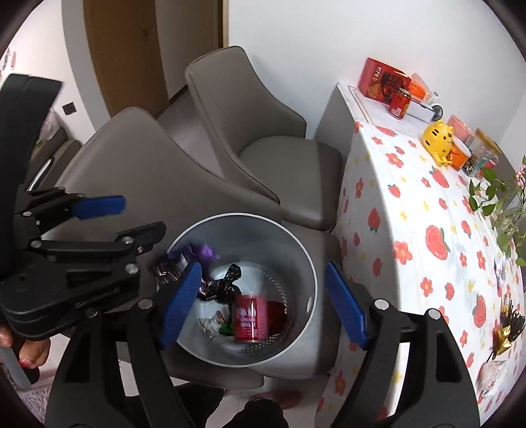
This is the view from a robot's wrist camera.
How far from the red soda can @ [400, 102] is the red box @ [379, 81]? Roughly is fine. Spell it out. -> Thirteen centimetres
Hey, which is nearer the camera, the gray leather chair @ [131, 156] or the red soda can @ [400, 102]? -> The gray leather chair
